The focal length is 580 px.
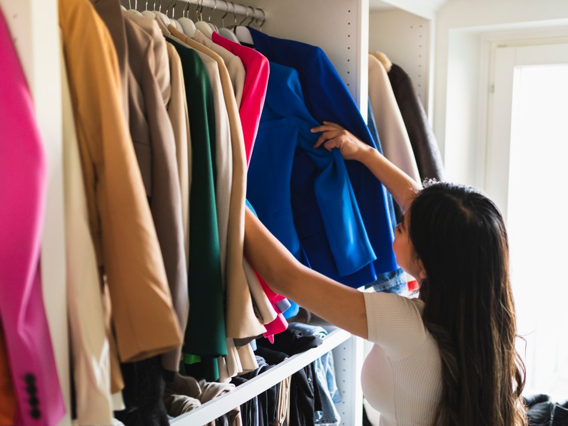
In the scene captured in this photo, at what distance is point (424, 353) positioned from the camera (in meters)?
1.28

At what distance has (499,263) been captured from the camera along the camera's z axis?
1254 millimetres

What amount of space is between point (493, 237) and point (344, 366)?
2.70 ft

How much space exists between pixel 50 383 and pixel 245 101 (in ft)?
2.31

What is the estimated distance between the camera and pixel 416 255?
4.35 feet

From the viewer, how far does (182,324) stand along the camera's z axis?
3.11 ft

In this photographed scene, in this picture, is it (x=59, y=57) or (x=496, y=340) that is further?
(x=496, y=340)

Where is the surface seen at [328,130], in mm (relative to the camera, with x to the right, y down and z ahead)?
(116, -217, 1519)

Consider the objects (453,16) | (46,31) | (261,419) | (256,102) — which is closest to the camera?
(46,31)

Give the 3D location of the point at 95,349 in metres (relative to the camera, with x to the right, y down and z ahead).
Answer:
(-0.27, 0.19, 0.82)

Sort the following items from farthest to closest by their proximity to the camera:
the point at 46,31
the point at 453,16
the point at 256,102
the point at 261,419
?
1. the point at 453,16
2. the point at 261,419
3. the point at 256,102
4. the point at 46,31

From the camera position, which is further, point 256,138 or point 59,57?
point 256,138

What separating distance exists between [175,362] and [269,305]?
13.7 inches

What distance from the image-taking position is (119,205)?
2.70 feet

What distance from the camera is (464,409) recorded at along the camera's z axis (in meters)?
1.27

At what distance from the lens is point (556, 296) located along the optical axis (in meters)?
2.38

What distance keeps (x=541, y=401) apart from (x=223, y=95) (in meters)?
1.82

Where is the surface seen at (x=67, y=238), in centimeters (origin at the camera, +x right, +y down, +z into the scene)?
(-31, 4, 83)

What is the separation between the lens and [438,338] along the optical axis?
1.28 metres

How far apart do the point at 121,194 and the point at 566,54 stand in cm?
195

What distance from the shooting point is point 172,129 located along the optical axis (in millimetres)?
1028

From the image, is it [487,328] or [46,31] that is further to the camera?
[487,328]

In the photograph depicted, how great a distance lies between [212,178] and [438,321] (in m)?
0.61
